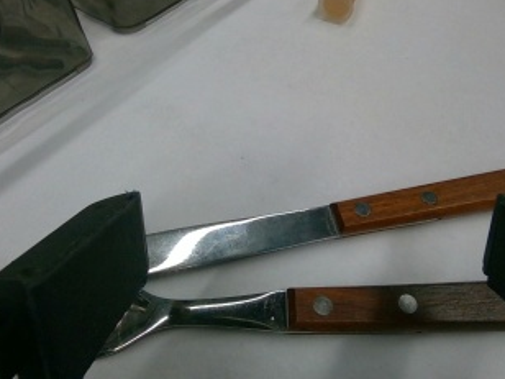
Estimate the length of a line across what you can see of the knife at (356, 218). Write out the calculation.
Physical size ≈ 1.3 cm
Edge pixels: (352, 199), (359, 233)
Size in pixels = √((359 - 352)² + (233 - 199)²) = 35 px
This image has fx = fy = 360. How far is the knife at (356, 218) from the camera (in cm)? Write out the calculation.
Distance from the camera = focal length × physical size / size in pixels = 360 × 1.3 / 35 = 13.4 cm
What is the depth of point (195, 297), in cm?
11.7
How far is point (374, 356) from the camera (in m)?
0.110
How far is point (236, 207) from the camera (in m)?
0.137
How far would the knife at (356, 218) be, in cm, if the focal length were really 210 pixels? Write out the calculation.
Distance from the camera = focal length × physical size / size in pixels = 210 × 1.3 / 35 = 7.8 cm
